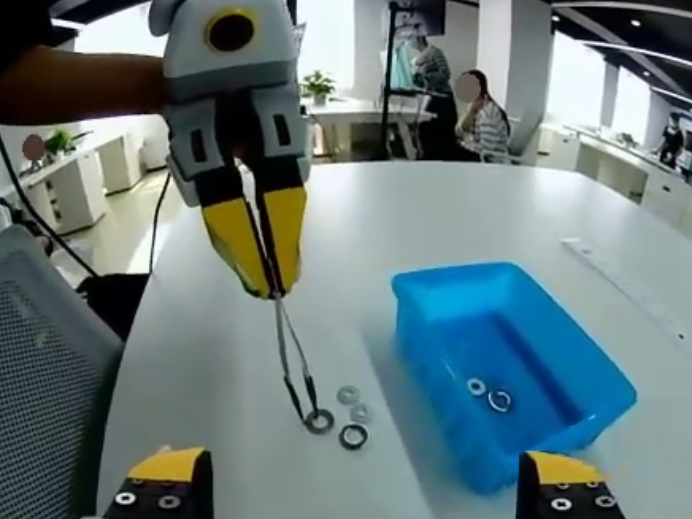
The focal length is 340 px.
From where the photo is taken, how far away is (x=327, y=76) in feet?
9.384

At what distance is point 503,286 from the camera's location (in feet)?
0.909

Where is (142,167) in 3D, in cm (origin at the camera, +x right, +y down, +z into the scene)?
(-268.0, -129.5, 373.4)

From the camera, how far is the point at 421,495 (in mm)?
151

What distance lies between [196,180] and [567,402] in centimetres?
27.9

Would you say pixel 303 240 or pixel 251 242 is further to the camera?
pixel 303 240

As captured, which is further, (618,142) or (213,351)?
(618,142)

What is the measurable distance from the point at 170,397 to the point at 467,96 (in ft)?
7.270

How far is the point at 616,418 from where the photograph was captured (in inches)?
5.12

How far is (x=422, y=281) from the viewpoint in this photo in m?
0.257

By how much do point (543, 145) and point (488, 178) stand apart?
148.42 inches

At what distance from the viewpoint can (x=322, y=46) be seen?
3.401m

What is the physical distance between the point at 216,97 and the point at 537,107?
461.9 centimetres

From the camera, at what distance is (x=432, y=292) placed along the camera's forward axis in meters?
0.264

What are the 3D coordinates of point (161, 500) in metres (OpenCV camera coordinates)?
(-0.072, 0.086, 0.087)

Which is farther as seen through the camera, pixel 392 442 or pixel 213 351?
pixel 213 351

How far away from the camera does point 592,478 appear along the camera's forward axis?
8.4cm
